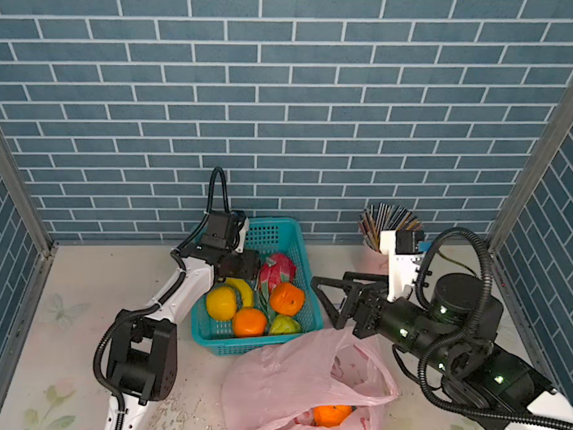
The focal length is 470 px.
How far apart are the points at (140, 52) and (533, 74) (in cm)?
76.8
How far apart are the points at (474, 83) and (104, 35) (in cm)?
72.3
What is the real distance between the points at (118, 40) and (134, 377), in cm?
62.2
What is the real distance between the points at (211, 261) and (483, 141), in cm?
67.9
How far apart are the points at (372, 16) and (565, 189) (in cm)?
55.2
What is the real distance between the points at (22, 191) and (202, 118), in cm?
46.6
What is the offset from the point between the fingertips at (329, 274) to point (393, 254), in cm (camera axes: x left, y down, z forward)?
-6.8, -2.3, -8.1
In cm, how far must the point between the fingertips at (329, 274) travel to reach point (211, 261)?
25.1
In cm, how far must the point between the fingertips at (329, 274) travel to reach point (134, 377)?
32.4
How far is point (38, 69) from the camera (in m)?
0.92
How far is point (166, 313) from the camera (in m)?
0.72
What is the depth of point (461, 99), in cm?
96.6
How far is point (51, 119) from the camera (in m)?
1.00
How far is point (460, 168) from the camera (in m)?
1.10
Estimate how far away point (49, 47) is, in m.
0.89
